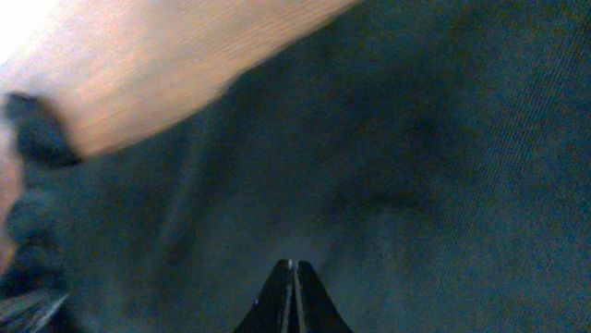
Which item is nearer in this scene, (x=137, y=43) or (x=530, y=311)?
(x=530, y=311)

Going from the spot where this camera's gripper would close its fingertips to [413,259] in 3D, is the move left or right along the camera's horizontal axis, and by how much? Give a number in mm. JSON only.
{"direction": "right", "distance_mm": 47}

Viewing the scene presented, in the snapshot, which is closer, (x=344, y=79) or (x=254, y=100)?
(x=344, y=79)

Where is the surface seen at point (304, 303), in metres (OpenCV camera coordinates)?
(0.002, 0.030, 0.065)

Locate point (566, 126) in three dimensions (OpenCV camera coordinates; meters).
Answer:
(0.080, -0.011, 0.086)

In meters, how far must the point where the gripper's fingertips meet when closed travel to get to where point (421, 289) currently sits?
0.06

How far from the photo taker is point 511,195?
96mm

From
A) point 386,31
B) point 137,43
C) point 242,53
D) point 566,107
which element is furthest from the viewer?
point 137,43

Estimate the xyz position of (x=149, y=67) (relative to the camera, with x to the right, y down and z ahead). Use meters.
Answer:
(-0.096, -0.065, 0.198)

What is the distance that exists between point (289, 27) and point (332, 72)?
30 mm

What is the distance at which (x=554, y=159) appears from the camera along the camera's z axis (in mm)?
89

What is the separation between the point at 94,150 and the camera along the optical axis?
25.4cm

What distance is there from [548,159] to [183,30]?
0.18 m

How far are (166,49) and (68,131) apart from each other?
17.0 cm

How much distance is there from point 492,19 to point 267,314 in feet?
0.35

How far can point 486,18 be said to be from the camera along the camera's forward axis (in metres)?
0.10

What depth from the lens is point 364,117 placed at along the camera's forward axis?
0.13 metres

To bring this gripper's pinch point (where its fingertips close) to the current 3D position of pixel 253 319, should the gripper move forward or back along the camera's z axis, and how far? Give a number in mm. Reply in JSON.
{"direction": "back", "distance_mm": 36}

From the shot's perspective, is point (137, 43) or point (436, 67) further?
point (137, 43)

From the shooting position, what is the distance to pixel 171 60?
184mm

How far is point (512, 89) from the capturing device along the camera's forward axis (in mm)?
93

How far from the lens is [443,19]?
101 millimetres

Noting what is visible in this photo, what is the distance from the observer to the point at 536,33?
0.291 feet

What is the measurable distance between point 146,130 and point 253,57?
106 mm

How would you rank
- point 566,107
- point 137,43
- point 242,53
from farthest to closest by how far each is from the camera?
point 137,43 > point 242,53 > point 566,107

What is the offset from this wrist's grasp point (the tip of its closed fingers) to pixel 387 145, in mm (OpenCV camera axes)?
(39, -43, 28)

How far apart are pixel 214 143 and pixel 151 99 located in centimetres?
6.6
